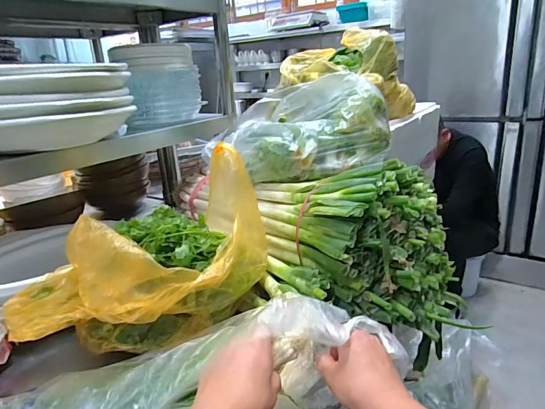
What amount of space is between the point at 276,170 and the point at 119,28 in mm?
753

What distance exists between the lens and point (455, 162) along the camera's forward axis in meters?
1.758

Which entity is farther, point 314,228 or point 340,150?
point 340,150

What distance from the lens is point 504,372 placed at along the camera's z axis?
162.2cm

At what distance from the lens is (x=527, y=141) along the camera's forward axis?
2.018m

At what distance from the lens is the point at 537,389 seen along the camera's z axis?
1.544 metres

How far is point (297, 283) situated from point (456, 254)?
4.875ft

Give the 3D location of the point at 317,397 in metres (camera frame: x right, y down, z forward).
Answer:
(0.054, 0.231, 0.466)

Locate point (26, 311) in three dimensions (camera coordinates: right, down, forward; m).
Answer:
(-0.338, 0.148, 0.537)

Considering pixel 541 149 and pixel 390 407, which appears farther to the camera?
pixel 541 149

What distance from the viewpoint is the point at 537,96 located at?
1.916m

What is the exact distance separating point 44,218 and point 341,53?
96.2 cm

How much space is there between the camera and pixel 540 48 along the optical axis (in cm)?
184.5

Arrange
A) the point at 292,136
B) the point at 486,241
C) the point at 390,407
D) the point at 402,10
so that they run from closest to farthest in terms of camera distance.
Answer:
the point at 390,407
the point at 292,136
the point at 486,241
the point at 402,10

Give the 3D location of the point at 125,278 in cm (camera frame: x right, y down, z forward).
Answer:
(-19.5, 9.9, 51.7)

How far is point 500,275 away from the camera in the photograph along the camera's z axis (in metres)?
2.352

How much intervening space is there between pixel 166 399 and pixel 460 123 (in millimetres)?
2437

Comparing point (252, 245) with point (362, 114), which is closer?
point (252, 245)

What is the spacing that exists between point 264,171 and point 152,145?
0.415 meters

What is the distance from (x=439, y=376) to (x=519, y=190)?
1.343m

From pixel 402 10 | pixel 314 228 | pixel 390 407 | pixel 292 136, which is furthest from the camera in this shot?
pixel 402 10

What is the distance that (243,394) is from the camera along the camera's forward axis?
1.104 feet

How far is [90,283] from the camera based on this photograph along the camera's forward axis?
21.02 inches
